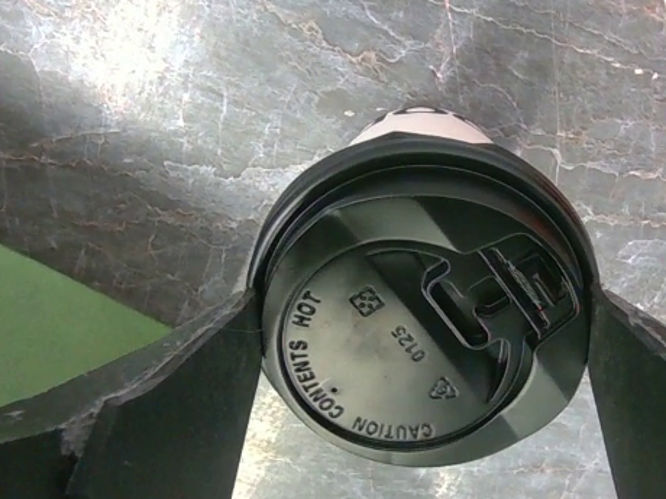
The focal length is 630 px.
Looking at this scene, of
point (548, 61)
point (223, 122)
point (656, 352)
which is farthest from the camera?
point (223, 122)

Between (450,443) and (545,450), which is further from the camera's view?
(545,450)

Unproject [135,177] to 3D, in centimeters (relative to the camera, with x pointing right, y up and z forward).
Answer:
(-7.9, 3.0, 26.8)

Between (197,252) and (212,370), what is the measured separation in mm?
170

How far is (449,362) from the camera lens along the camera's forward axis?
0.142m

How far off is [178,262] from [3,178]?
75 millimetres

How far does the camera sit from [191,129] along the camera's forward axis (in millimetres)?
257

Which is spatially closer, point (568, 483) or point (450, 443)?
point (450, 443)

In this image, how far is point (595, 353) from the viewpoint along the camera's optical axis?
0.132 m

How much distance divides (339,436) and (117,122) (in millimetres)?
165

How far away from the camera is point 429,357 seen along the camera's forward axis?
0.468 feet

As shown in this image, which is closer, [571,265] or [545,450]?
[571,265]

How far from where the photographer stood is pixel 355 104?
0.246m

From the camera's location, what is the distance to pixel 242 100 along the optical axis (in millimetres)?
250

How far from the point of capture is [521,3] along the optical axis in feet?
0.731

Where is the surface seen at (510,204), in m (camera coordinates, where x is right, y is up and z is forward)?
(0.038, 0.010, 0.131)

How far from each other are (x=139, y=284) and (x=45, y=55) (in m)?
0.099

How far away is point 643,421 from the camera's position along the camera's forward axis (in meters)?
0.101

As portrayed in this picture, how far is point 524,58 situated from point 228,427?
17.8cm

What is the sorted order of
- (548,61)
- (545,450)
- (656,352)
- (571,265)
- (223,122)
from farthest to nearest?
(545,450), (223,122), (548,61), (571,265), (656,352)

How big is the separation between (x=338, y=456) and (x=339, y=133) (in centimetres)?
16.9

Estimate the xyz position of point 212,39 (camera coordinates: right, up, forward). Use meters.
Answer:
(-0.044, 0.079, 0.241)

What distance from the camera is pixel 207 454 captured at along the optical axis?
114 millimetres
